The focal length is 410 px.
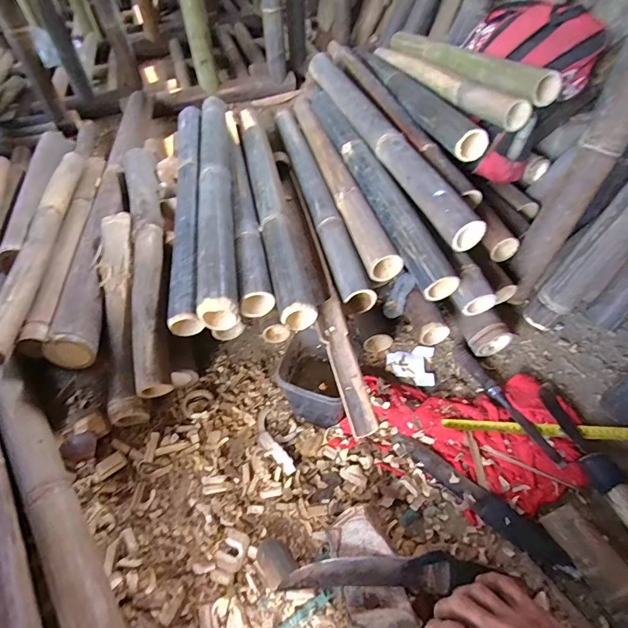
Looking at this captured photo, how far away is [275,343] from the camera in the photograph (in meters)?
0.79

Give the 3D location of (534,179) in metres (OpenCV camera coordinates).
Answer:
(0.476, -0.290, 0.894)

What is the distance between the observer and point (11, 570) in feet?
1.68

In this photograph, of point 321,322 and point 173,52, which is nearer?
point 321,322

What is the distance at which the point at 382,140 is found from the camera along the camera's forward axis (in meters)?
0.79

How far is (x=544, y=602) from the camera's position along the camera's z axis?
1.668ft

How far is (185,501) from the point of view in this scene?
61.7 centimetres

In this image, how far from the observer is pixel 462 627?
1.253ft

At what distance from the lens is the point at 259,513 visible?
1.963ft

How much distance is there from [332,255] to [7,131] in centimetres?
119.2

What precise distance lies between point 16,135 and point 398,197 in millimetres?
1230

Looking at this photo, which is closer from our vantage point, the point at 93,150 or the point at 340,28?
the point at 93,150

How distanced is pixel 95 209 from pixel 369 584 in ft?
2.93

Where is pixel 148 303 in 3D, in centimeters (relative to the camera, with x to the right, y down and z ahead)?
(-27.7, -1.8, 69.4)

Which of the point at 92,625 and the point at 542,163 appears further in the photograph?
the point at 542,163

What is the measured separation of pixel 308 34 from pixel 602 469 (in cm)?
189.6

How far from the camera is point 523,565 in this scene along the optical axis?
0.54 m

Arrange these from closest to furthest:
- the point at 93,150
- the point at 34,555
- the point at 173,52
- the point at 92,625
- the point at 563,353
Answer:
the point at 92,625 < the point at 34,555 < the point at 563,353 < the point at 93,150 < the point at 173,52

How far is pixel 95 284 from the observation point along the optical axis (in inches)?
29.72

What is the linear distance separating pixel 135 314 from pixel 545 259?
2.311 feet

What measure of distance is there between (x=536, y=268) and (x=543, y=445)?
0.31 meters

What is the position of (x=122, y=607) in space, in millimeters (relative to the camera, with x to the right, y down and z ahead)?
(-247, 377, 532)

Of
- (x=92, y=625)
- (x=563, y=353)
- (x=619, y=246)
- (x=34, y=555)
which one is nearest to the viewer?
(x=92, y=625)
